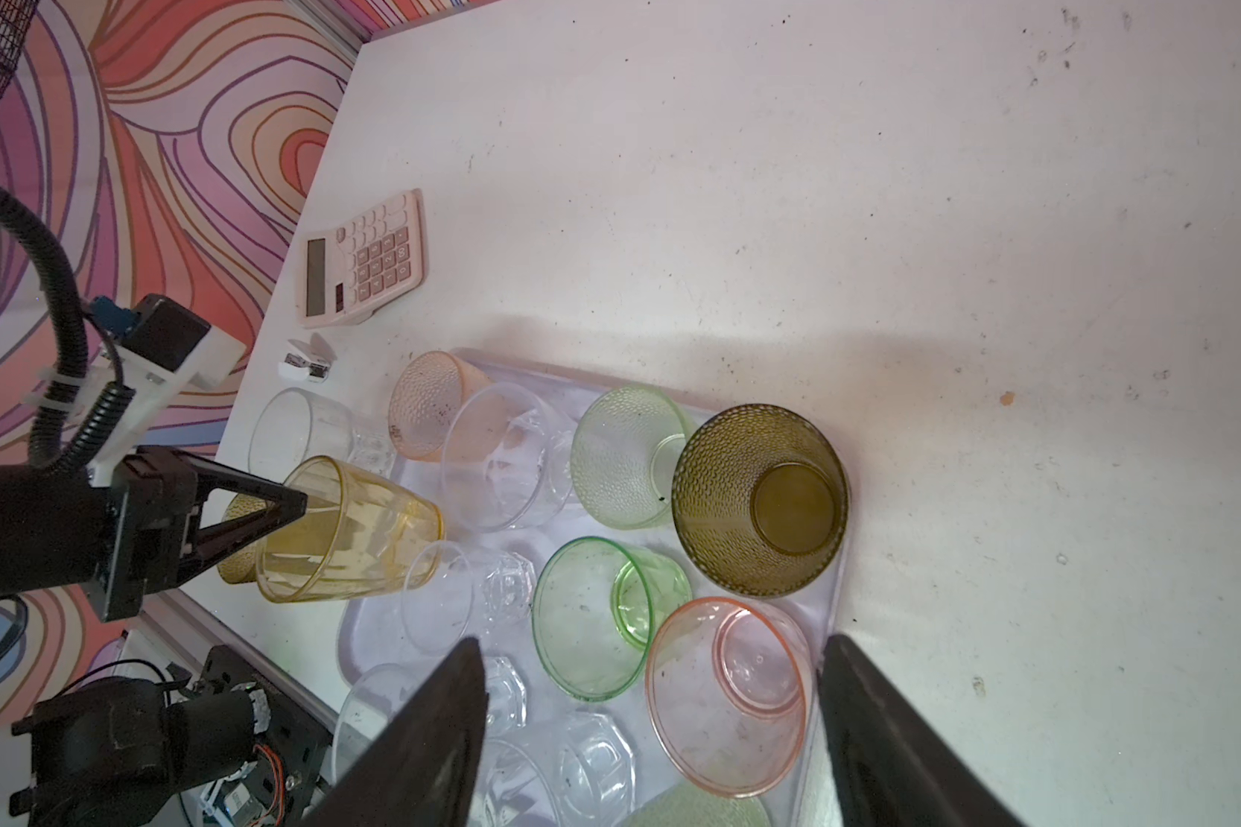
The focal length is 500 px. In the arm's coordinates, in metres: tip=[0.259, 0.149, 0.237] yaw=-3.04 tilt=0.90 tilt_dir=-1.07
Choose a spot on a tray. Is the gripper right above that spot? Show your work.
Tray: pixel (372, 642)
Going straight down, the gripper lands at: (813, 597)
Offset right in the picture: about -0.364 m
Offset up in the picture: about -0.038 m
Picture right, in the arm's axes = (cos(yaw), sin(yaw)) = (cos(-3.04), sin(-3.04)) = (-0.995, -0.101)
Picture up, in the arm's axes = (-sin(yaw), cos(yaw)) = (0.101, -0.995)
Move = offset right * picture right + offset up * picture up = -0.364 * (-0.995, -0.101) + (-0.038) * (0.101, -0.995) = (0.358, 0.075) m
Goal = tip + move = (0.259, 0.149) + (0.358, 0.075) = (0.617, 0.224) m
Distance to move = sqrt(0.358^2 + 0.075^2) = 0.366 m
Lined up (within 0.02 m)? 0.366 >= 0.02, so no
